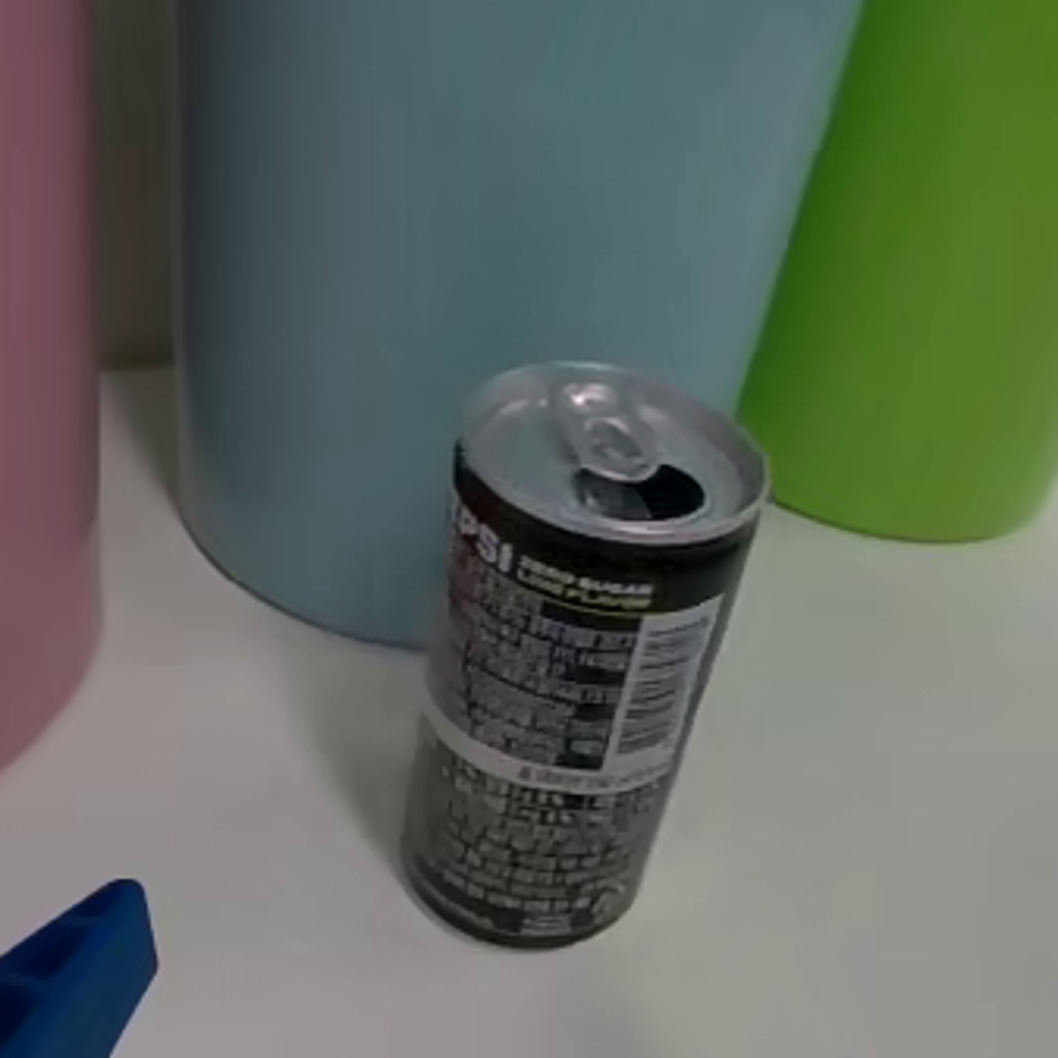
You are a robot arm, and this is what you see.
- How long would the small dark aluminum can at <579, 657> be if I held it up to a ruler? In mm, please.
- 112 millimetres
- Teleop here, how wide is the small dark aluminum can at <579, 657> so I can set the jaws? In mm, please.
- 47 millimetres
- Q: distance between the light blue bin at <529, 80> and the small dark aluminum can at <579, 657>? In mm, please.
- 109 millimetres
